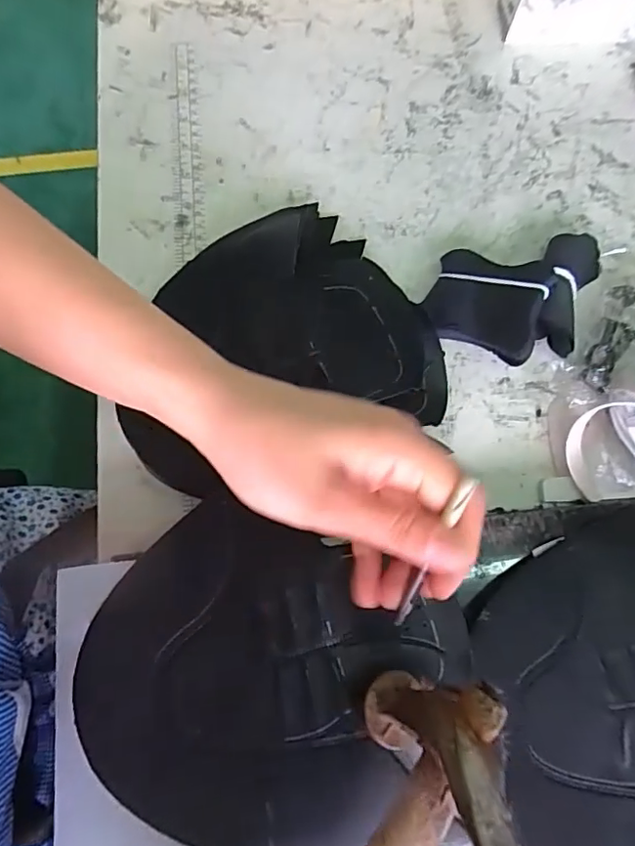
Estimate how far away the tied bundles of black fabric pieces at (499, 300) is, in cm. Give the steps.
Edge pixels: (421, 302), (575, 302)
Actual span ≈ 10.3 cm
Span in pixels = 575 − 421 = 154 px
Focal length ≈ 550 px
Depth = focal length × actual span ÷ span in pixels = 550 × 10.3 ÷ 154 = 36.8 cm
